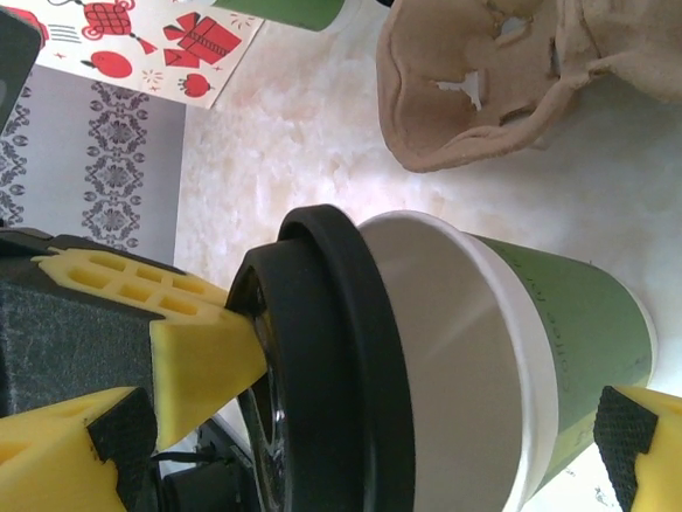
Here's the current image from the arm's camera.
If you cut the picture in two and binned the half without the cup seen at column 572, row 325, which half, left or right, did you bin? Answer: Left.
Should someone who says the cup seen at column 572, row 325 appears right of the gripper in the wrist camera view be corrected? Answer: No.
